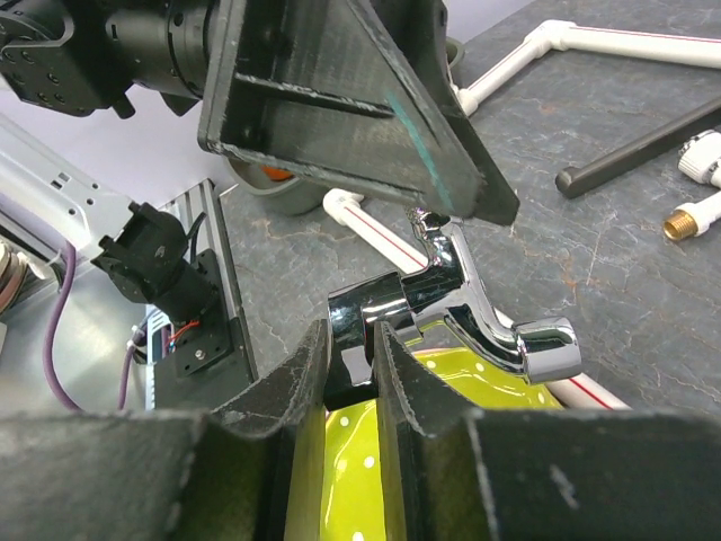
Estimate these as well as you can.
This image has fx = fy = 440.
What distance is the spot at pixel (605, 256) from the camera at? It's about 37.5 centimetres away.
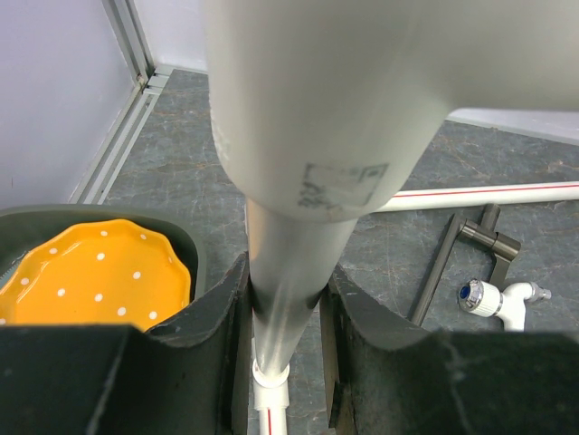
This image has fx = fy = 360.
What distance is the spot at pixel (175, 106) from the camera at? It's about 52.8 centimetres away.
